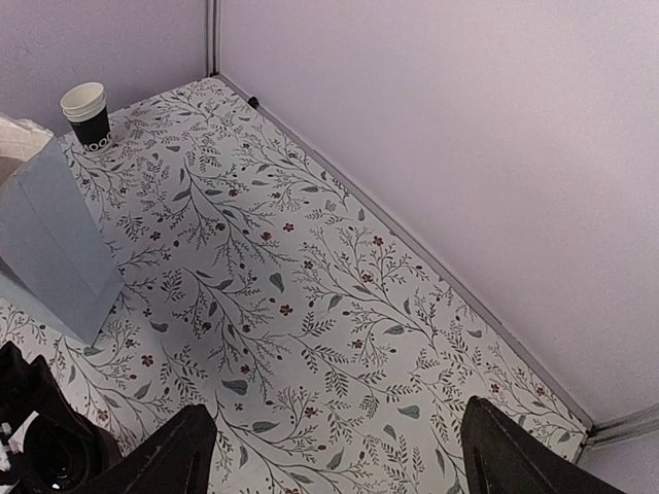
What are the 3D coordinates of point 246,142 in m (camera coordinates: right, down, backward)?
(-0.165, -0.199, -0.655)

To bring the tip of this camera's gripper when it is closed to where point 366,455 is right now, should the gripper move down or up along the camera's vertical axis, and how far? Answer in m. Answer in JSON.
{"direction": "down", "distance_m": 0.206}

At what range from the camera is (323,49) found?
540 millimetres

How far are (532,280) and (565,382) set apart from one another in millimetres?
208

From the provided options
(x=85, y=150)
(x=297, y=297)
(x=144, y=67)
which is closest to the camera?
(x=297, y=297)

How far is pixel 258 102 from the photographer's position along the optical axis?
75.8 centimetres

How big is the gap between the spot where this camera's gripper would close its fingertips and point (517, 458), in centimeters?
5.2

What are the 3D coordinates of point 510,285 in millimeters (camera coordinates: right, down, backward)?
(275, 63, -489)

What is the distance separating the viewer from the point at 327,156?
674mm

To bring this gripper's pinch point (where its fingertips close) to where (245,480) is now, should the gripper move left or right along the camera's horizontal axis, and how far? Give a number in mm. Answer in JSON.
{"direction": "left", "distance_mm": 100}

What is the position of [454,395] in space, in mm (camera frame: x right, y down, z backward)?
(172, 211, -437)

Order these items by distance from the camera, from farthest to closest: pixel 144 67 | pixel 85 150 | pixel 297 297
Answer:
pixel 144 67 → pixel 85 150 → pixel 297 297

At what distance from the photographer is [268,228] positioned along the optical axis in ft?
1.787

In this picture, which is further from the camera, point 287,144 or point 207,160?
point 287,144

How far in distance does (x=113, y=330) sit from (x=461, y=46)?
23.00 inches

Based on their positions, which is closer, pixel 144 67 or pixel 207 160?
pixel 207 160

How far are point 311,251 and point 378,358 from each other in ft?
0.621

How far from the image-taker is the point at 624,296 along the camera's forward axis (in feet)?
1.125

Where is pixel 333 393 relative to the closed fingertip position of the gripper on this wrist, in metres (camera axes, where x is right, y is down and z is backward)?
(0.001, 0.136, -0.322)

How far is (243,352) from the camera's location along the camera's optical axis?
0.426 meters

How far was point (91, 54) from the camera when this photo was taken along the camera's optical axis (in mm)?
564

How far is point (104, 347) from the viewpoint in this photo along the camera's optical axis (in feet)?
1.264

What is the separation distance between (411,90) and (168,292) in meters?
0.448

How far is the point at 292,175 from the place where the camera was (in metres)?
0.622

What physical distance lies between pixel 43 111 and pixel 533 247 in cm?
98.2

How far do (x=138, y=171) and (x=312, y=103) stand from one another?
0.351 meters

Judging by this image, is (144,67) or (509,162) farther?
(144,67)
